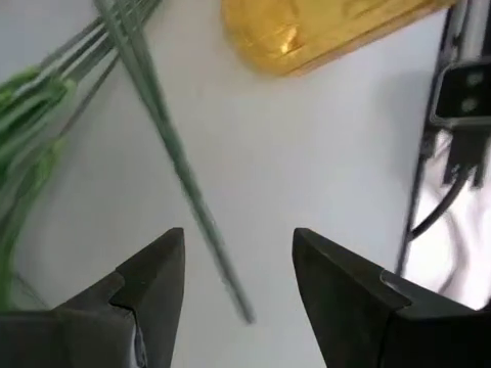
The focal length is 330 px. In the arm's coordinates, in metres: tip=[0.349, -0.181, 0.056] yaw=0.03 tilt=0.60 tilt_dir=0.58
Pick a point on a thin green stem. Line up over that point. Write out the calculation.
Thin green stem: at (176, 165)
Going straight down, the gripper lands at: (169, 222)
Error right in the picture ≈ 0.003 m
Error up in the picture ≈ 0.028 m
Picture right, in the arm's axes = (cos(yaw), sin(yaw)) = (cos(0.03), sin(0.03)) = (1.000, 0.030)
Picture up, in the arm's axes = (-sin(yaw), cos(yaw)) = (-0.030, 1.000)
Move = error right × picture right + error up × picture up = 0.003 × (1.000, 0.030) + 0.028 × (-0.030, 1.000) = (0.002, 0.028) m
Goal = tip + move = (0.349, -0.181) + (0.002, 0.028) = (0.351, -0.153) m
Distance to move = √(0.002² + 0.028²) = 0.028 m
Lined up before moving (within 0.02 m)? 0.028 ≥ 0.02, so no
